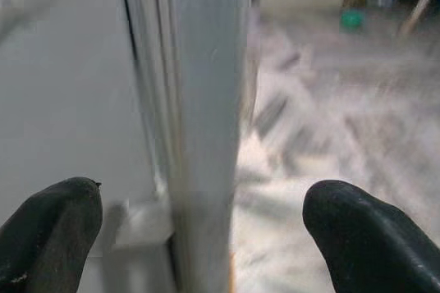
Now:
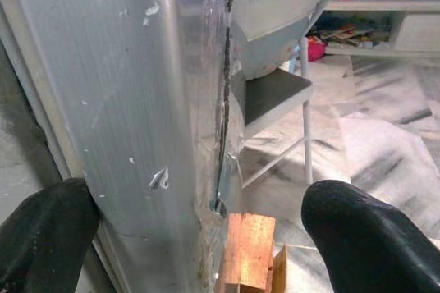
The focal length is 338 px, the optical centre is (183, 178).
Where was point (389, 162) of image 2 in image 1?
[279, 102]
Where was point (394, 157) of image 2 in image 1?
[282, 97]
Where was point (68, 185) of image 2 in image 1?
on the gripper
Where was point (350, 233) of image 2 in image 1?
on the gripper
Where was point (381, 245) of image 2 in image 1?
on the gripper
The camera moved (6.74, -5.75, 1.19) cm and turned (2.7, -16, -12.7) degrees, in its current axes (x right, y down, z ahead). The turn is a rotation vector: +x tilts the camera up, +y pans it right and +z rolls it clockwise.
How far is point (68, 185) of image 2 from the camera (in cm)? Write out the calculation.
In image 1: it moves with the camera, so can't triangulate
Depth by eye ≈ 9.1 cm
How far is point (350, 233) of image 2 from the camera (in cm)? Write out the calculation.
In image 1: it moves with the camera, so can't triangulate
Depth by eye ≈ 8.1 cm
